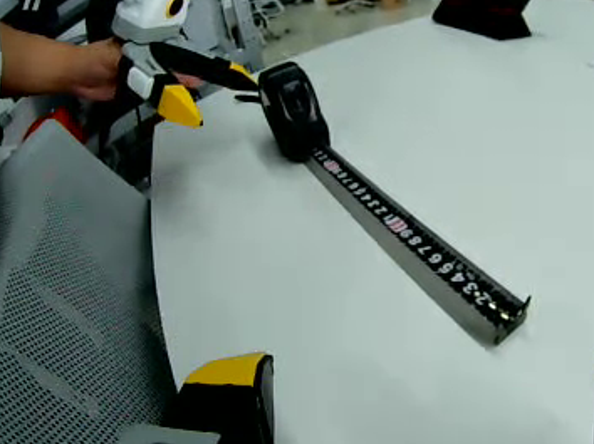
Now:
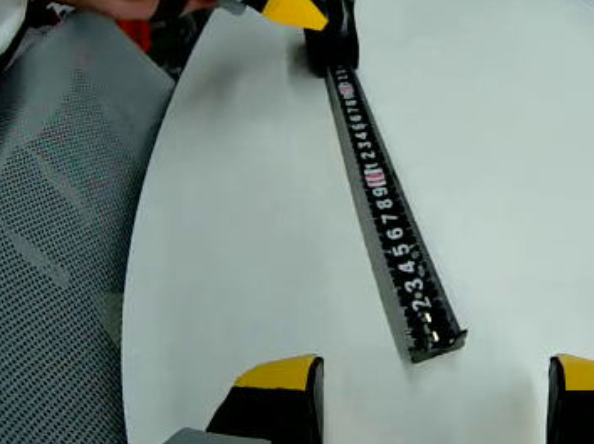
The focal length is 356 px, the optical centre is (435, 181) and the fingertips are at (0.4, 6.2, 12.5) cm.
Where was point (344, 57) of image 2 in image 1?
[317, 141]
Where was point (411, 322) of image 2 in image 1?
[485, 313]
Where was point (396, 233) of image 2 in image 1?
[436, 258]
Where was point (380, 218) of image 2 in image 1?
[418, 251]
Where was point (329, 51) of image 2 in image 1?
[303, 139]
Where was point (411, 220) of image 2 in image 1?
[444, 244]
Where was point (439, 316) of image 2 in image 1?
[502, 300]
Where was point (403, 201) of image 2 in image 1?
[430, 234]
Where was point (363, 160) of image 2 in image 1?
[379, 214]
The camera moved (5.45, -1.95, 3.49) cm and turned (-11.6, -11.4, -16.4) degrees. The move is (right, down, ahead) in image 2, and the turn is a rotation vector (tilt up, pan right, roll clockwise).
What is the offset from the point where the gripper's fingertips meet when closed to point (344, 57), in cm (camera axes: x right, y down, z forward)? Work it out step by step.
In image 1: (317, 141)
Lens distortion: small
Without the rotation = (317, 141) rotated by (11.6, 11.4, 16.4) degrees = (413, 47)
Shift in x = 413 − 344 = 69 px
Pixels from centre = 413 − 435 = -22 px
Depth = (focal length × move right − pixels from centre × move ahead) / shift = (356 × 5.45 − (-22) × 3.49) / 69 = (1940.2 − (-76.78)) / 69 = 2016.98 / 69 = 29.2 cm
Right of the camera ≈ -8.0 cm
Down from the camera ≈ -11.0 cm
From the fingertips = (right, down, depth) − fingertips = (-8.0, -11.0, 29.2) − (0.4, 6.2, 12.5) = (-8.4, -17.2, 16.7) cm
Would closing now pinch that exact spot? no
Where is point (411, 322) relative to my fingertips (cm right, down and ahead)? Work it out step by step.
In image 1: (485, 313)
Lens distortion: small
Without the rotation = (485, 313) rotated by (11.6, 11.4, 16.4) degrees = (525, 258)
Shift in x = 525 − 411 = 114 px
Pixels from centre = 525 − 435 = 90 px
Depth = (focal length × move right − pixels from centre × move ahead) / shift = (356 × 5.45 − 90 × 3.49) / 114 = (1940.2 − 314.1) / 114 = 1626.1 / 114 = 14.3 cm
Right of the camera ≈ -1.0 cm
Down from the camera ≈ 6.0 cm
From the fingertips = (right, down, depth) − fingertips = (-1.0, 6.0, 14.3) − (0.4, 6.2, 12.5) = (-1.4, -0.2, 1.8) cm
Would closing now pinch that exact spot? no
